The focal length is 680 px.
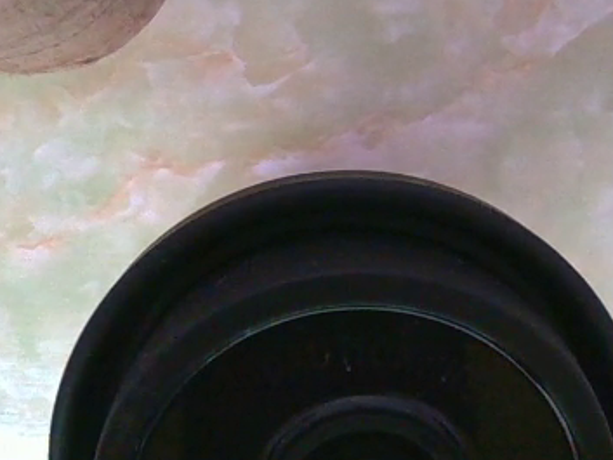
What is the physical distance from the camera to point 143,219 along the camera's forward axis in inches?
8.35

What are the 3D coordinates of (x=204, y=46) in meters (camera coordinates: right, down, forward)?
(-0.030, -0.055, 0.204)

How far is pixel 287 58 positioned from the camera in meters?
0.204

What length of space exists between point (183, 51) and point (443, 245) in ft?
0.443

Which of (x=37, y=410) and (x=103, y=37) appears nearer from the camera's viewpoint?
(x=103, y=37)

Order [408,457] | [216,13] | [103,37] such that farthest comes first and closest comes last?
[216,13]
[103,37]
[408,457]

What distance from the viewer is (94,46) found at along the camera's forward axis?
15.4cm

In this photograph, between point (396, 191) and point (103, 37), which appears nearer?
point (396, 191)

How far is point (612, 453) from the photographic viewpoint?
0.275ft

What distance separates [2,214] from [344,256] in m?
0.162

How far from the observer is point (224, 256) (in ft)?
0.314

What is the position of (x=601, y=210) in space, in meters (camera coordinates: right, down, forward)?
(0.093, -0.006, 0.209)

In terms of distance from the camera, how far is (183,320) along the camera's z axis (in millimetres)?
84

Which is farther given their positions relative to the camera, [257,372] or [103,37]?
[103,37]

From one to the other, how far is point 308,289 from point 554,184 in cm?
15.2

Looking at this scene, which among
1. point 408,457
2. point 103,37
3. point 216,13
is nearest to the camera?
point 408,457

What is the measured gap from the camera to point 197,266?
0.316 feet

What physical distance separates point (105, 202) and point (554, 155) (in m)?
0.140

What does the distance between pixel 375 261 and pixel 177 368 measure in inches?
1.07

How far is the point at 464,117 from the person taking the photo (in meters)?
0.206

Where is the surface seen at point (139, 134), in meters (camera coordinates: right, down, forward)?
(-0.050, -0.029, 0.208)

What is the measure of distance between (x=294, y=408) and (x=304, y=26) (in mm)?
146

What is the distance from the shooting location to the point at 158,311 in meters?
0.097
